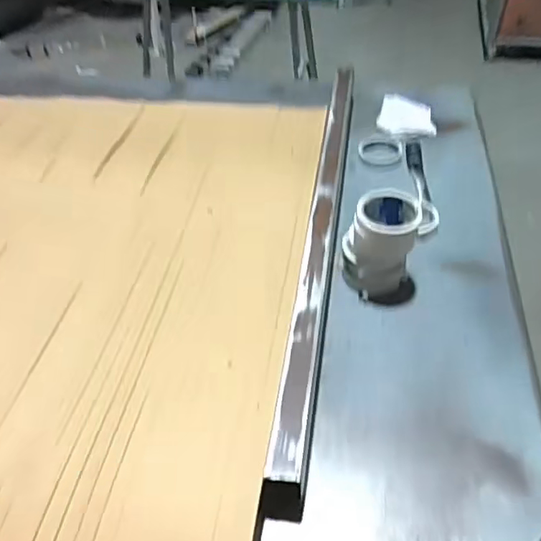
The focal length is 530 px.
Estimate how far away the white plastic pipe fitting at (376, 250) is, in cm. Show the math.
Opposite edges: (392, 188), (363, 297)
Actual span: about 17.2 cm
Apparent span = sqrt((392 - 363)^2 + (297 - 188)^2) = 113 px
Distance = focal length * actual span / apparent span = 530 * 17.2 / 113 = 80.7 cm
